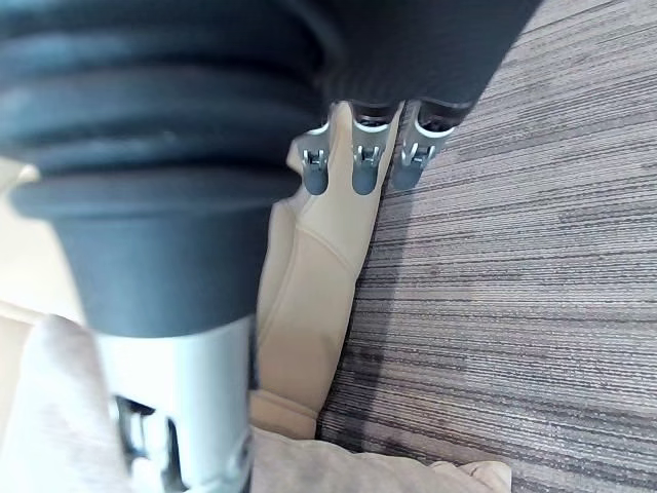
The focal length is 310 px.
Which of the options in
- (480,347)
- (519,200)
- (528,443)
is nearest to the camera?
(528,443)

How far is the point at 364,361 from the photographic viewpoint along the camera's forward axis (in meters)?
0.478

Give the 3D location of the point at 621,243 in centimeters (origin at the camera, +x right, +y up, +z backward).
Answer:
(36.4, 1.7, -36.9)

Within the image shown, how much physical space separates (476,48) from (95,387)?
0.183 meters

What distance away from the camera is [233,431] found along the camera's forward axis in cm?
6.7

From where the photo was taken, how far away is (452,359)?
409 mm

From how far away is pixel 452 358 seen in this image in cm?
40.9

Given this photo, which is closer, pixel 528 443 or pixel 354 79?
pixel 354 79

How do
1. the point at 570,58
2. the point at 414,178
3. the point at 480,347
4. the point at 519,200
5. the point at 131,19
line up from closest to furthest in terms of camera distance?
the point at 131,19 → the point at 414,178 → the point at 480,347 → the point at 519,200 → the point at 570,58

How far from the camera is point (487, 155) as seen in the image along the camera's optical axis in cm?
55.7

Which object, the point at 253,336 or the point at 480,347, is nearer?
the point at 253,336

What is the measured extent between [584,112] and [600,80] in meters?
0.076

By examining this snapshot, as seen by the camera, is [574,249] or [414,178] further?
[574,249]

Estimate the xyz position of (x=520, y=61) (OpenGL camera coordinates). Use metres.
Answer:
(0.416, 0.409, -0.637)

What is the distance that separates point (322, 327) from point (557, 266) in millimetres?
312

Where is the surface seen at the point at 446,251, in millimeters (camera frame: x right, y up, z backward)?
(204, 11, -502)

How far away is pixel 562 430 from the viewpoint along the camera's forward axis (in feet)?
1.030

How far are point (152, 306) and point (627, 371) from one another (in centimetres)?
44.0

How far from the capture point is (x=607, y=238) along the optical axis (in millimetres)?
381

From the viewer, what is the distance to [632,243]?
362 millimetres

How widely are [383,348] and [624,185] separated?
1.280ft

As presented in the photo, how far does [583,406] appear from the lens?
315mm

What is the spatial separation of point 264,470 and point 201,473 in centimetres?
11.6
